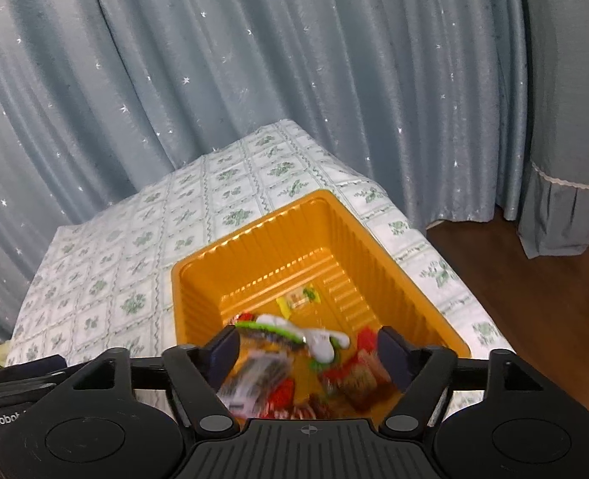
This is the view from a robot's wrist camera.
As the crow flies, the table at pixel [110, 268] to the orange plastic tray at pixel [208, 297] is 302 millimetres.
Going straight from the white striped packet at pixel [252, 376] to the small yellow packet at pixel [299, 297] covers 119 millimetres.
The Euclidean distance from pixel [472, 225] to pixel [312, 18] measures 1108 millimetres.
